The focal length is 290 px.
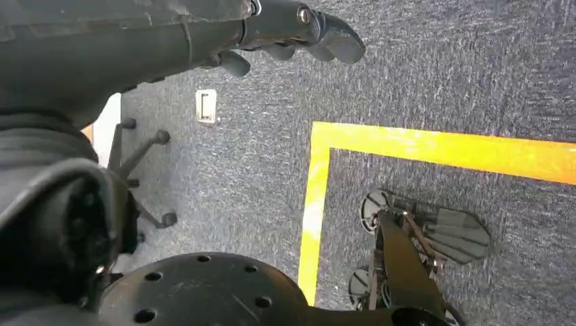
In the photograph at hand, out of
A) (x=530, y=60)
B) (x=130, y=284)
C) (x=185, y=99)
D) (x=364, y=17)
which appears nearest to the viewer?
(x=130, y=284)

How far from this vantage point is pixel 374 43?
633 millimetres

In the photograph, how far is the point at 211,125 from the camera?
1.03 meters

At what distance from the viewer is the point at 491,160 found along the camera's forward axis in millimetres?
507

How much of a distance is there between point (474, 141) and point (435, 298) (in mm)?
351

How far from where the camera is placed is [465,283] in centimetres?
53.8

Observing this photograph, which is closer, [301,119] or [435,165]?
[435,165]

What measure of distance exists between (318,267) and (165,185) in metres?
0.81

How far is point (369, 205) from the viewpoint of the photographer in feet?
2.10

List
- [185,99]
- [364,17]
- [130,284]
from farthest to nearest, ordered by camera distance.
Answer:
[185,99]
[364,17]
[130,284]

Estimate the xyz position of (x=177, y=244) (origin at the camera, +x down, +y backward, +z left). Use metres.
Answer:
(0.334, -1.204, 0.479)

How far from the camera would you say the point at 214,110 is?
1.01 m

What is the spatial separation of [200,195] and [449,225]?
2.761 ft

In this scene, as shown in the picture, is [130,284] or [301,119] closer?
[130,284]

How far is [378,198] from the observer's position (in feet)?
2.06

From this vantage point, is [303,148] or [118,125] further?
[118,125]

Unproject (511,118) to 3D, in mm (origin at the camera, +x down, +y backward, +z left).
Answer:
(-77, -486, -370)

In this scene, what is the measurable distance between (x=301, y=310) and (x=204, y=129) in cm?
96.6

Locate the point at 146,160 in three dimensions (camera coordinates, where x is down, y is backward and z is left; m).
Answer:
(-0.015, -1.344, 0.680)

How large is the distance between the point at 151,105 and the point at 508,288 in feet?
4.52

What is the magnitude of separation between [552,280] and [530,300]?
4.9 centimetres

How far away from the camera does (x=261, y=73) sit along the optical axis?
0.86m

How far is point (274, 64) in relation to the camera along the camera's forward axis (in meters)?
0.82
